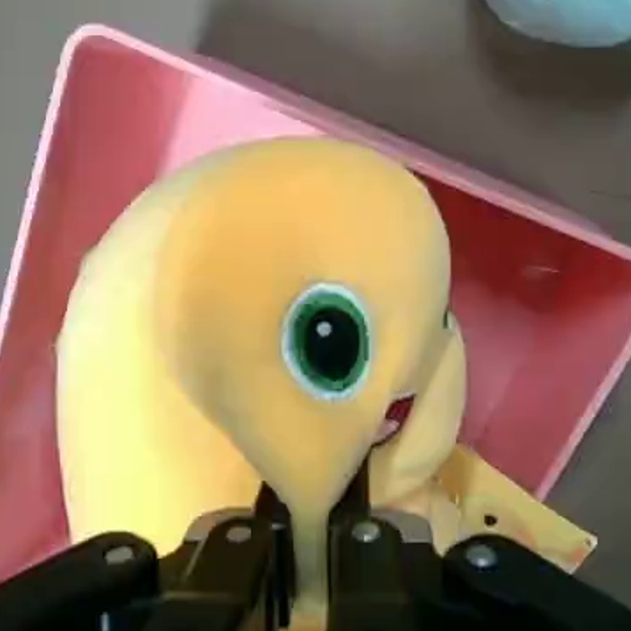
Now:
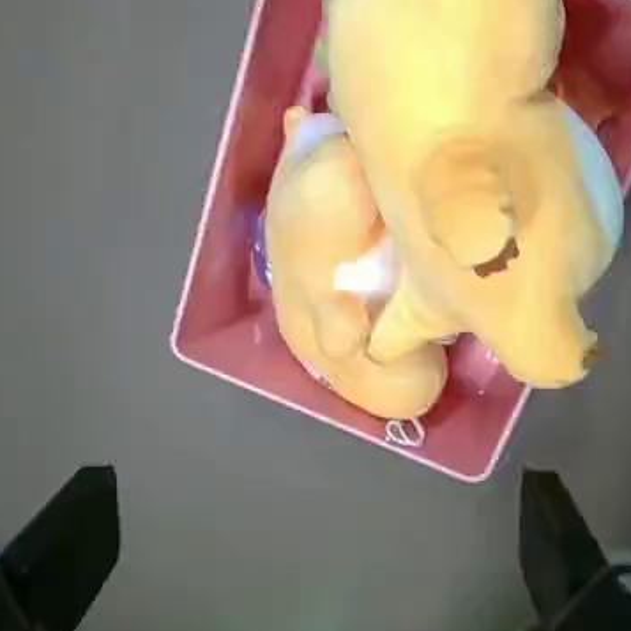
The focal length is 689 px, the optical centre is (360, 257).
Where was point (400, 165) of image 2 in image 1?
hidden
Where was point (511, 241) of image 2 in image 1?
out of view
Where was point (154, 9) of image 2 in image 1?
out of view
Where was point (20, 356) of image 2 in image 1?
out of view
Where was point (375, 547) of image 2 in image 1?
out of view
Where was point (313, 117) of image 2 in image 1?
hidden
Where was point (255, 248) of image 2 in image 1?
hidden
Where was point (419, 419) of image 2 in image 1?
out of view
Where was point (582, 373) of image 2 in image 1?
out of view
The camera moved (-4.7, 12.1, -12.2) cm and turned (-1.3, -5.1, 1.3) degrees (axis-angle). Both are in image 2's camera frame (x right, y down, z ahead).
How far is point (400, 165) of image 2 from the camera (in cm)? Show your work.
Match in image 1: hidden, so can't triangulate
Depth by eye ≈ 33.5 cm
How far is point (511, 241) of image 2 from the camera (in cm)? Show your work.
Match in image 1: out of view, so can't triangulate
Depth by eye ≈ 29.4 cm
